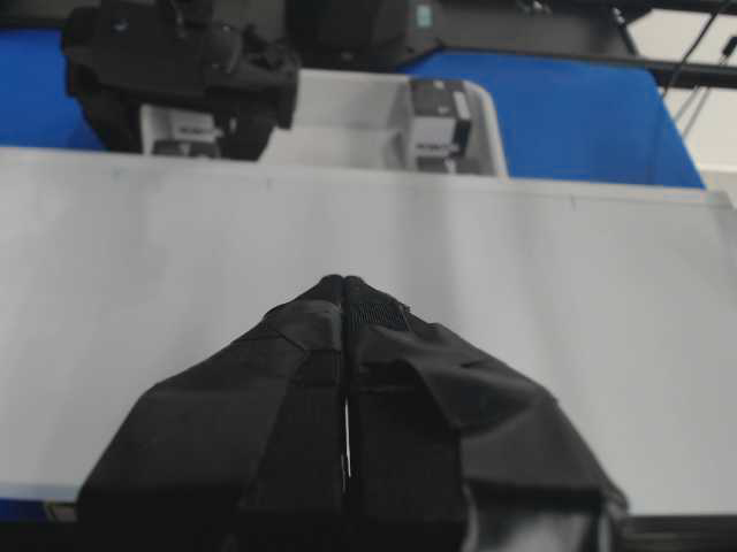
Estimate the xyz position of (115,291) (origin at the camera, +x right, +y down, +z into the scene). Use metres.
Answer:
(-0.131, 0.012, 0.403)

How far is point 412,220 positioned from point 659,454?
0.193 metres

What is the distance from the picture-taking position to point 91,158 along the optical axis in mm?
470

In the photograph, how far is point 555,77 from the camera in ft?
2.311

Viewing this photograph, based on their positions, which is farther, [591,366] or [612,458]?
[591,366]

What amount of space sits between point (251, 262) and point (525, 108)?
35.0 centimetres

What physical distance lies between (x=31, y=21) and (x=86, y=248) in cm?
39.0

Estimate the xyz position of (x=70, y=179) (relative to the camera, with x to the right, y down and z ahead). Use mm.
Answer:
(-176, -56, 456)

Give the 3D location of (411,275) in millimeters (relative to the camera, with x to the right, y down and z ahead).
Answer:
(34, 3, 428)

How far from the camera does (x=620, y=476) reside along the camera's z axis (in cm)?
35.4

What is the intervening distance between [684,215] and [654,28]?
1.124 metres

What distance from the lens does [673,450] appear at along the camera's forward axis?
0.364 metres

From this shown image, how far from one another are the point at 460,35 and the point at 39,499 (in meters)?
0.596

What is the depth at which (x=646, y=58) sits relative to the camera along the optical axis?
0.738 m

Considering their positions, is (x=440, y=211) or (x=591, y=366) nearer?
(x=591, y=366)

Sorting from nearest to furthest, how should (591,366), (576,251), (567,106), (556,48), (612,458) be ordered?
(612,458)
(591,366)
(576,251)
(567,106)
(556,48)

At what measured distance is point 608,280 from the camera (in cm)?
43.5

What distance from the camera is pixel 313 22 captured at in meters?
0.677

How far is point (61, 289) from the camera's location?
1.319ft

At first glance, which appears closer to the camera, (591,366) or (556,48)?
(591,366)

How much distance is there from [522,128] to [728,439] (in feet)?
1.134

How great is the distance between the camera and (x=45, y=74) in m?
0.647

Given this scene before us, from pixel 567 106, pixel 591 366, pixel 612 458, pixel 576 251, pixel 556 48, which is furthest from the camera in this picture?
pixel 556 48
